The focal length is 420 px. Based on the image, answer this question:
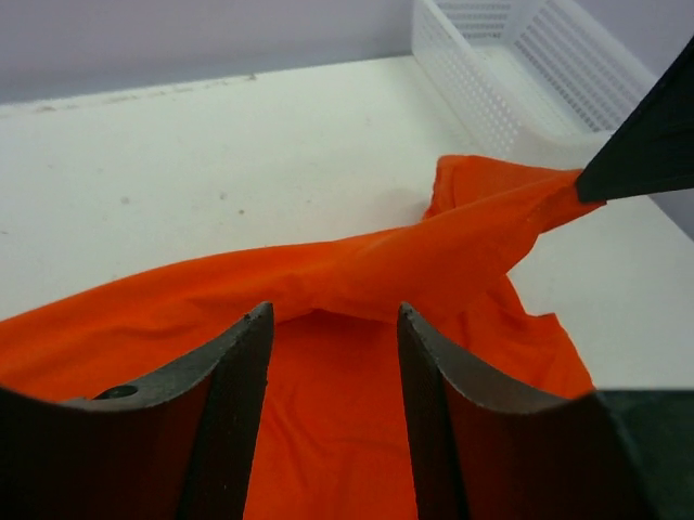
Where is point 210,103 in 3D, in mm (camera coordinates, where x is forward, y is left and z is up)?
(490, 167, 187)

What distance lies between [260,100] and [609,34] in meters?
0.517

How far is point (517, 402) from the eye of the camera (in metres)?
0.072

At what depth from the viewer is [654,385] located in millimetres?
424

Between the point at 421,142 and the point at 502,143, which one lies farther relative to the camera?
the point at 421,142

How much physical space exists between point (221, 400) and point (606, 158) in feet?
0.597

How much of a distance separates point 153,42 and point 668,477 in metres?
0.563

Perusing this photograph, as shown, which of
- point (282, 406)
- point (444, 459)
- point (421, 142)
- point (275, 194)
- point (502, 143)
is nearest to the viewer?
point (444, 459)

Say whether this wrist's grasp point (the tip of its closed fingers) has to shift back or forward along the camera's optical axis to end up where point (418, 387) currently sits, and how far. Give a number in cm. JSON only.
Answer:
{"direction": "back", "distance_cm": 4.3}

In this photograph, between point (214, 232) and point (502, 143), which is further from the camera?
point (502, 143)

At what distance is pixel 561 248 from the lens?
0.496 meters

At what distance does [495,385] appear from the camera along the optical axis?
8.4cm

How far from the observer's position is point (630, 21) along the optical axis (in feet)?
1.930

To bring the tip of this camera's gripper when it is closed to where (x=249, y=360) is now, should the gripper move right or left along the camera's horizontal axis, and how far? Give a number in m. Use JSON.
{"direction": "left", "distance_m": 0.020}

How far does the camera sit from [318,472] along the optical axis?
0.306 m

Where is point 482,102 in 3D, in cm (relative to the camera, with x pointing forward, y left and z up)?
(49.7, -15.1, 19.1)

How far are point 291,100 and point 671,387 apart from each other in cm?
52.9

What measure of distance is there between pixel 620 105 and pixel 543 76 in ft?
0.456

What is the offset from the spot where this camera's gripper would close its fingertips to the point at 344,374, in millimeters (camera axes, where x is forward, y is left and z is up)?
(208, 0, -69)

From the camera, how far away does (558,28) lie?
25.49 inches

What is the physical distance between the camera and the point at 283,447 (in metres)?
0.312

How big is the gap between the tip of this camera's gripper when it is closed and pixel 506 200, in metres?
0.121

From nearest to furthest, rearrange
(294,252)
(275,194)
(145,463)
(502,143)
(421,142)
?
(145,463)
(294,252)
(275,194)
(502,143)
(421,142)

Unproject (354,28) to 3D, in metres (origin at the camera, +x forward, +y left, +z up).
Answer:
(0.578, 0.000, 0.324)

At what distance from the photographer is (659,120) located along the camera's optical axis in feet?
0.544

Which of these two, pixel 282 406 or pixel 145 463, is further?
pixel 282 406

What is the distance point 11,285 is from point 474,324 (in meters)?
0.397
